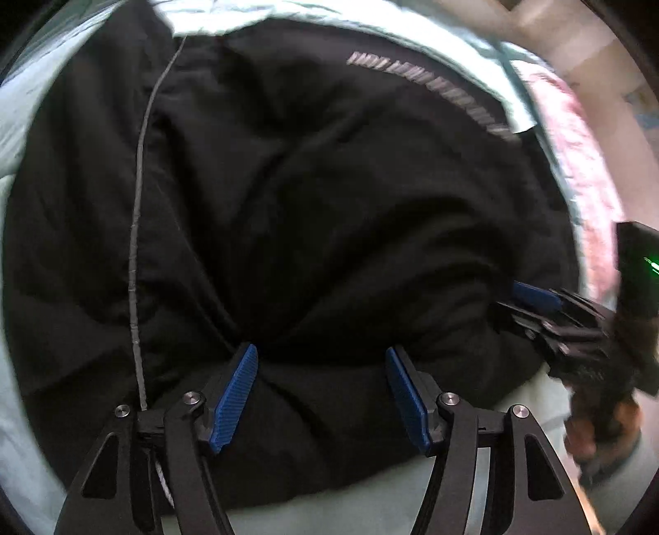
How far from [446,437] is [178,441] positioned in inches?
3.09

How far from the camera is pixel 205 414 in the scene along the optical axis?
2.69 inches

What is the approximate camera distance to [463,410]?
66 millimetres

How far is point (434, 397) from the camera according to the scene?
77 mm

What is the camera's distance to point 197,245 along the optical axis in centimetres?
14.1

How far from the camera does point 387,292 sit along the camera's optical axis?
130mm

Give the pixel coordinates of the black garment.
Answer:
[313,214]

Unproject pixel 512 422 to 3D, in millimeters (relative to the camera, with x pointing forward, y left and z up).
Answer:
(56, -62, -47)

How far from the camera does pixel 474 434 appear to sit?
0.055 m

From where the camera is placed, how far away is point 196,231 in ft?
0.461

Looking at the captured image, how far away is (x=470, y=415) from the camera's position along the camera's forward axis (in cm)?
6.3

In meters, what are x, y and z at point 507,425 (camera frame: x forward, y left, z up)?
(0.059, -0.062, -0.049)
